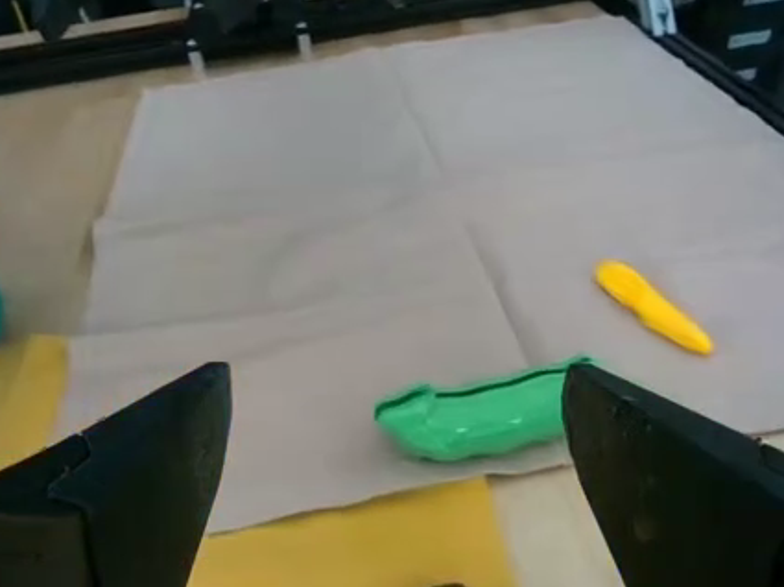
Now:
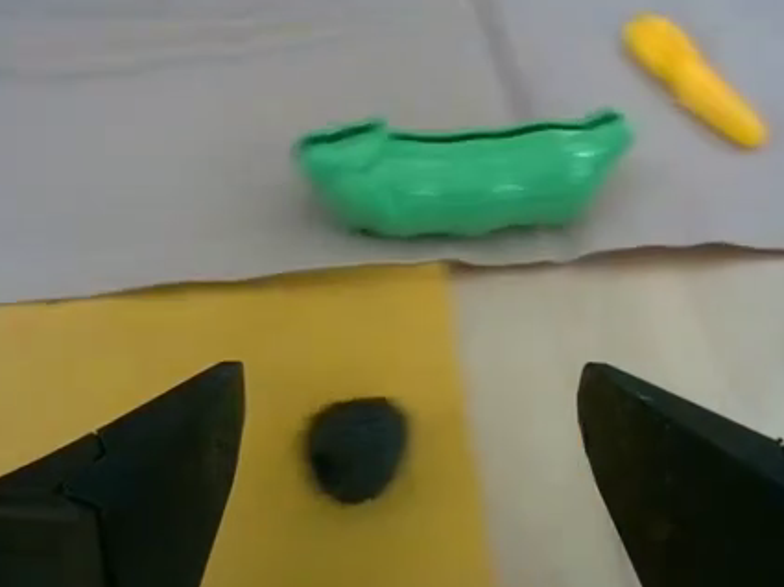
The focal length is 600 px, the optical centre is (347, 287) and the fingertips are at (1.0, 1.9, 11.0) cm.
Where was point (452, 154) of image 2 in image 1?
[477, 401]
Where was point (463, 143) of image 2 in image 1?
[483, 393]
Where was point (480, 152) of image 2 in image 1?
[495, 398]
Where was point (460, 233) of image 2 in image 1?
[494, 452]
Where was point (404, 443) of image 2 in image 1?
out of view
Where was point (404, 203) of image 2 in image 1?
[450, 440]
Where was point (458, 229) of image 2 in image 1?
[492, 450]
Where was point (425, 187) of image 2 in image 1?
[462, 427]
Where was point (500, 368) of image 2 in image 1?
[537, 551]
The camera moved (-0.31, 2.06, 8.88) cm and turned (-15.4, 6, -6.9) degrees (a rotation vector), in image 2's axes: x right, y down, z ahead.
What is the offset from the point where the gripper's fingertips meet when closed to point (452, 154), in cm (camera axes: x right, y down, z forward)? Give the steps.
Same point in image 1: (477, 401)
Lens distortion: small
With the camera's turn undone = (477, 401) rotated by (15.4, -6, 6.9) degrees = (406, 249)
Shift in y = 249 - 154 = 95 px
Pixels from centre = 249 - 287 = -38 px
Depth = (focal length · move down - pixels from centre · move ahead) / shift = (600 · 2.06 - (-38) · 8.88) / 95 = (1236 - (-337.44)) / 95 = 1573.44 / 95 = 16.6 cm
Right of the camera = (x - centre x) · depth / focal length = (452 - 347) · 16.6 / 600 = 2.9 cm
Down from the camera = (y - centre y) · depth / focal length = (154 - 287) · 16.6 / 600 = -3.7 cm
Offset = (right, down, depth) - fingertips = (2.9, -3.7, 16.6) - (1.0, 1.9, 11.0) = (1.9, -5.6, 5.6) cm
Between the fingers? no
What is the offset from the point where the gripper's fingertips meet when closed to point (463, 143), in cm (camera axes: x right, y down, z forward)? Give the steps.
Same point in image 1: (483, 393)
Lens distortion: small
With the camera's turn undone = (483, 393) rotated by (15.4, -6, 6.9) degrees = (413, 242)
Shift in y = 242 - 143 = 99 px
Pixels from centre = 242 - 287 = -45 px
Depth = (focal length · move down - pixels from centre · move ahead) / shift = (600 · 2.06 - (-45) · 8.88) / 99 = (1236 - (-399.6)) / 99 = 1635.6 / 99 = 16.5 cm
Right of the camera = (x - centre x) · depth / focal length = (463 - 347) · 16.5 / 600 = 3.2 cm
Down from the camera = (y - centre y) · depth / focal length = (143 - 287) · 16.5 / 600 = -4.0 cm
Offset = (right, down, depth) - fingertips = (3.2, -4.0, 16.5) - (1.0, 1.9, 11.0) = (2.2, -5.9, 5.5) cm
Between the fingers? no
